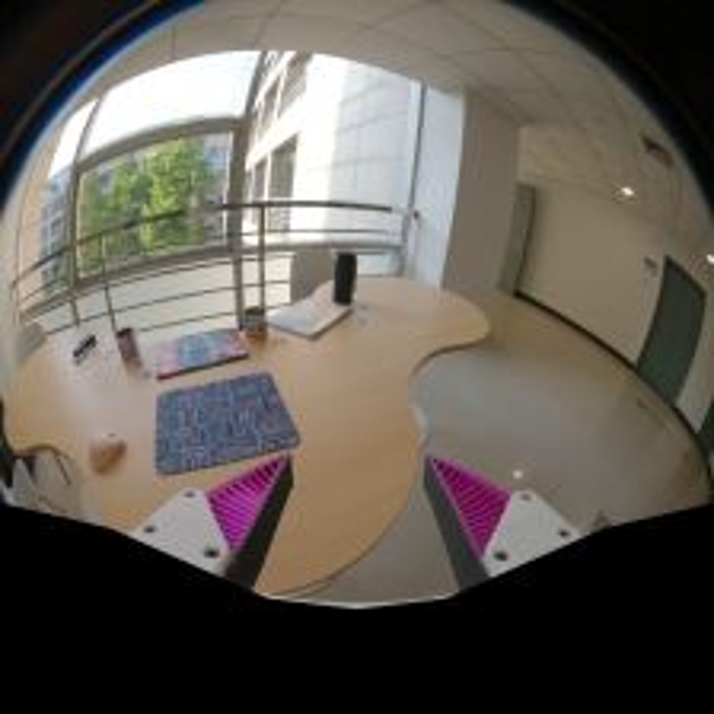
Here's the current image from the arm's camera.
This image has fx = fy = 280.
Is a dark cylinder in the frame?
yes
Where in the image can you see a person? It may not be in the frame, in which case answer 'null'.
null
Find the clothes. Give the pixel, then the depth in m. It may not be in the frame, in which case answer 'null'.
null
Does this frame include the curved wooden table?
yes
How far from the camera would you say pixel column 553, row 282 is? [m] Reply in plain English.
From the lens, pixel column 553, row 282 is about 4.04 m away.
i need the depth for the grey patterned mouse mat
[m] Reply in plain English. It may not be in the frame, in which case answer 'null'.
The camera is separated from the grey patterned mouse mat by 0.52 m.
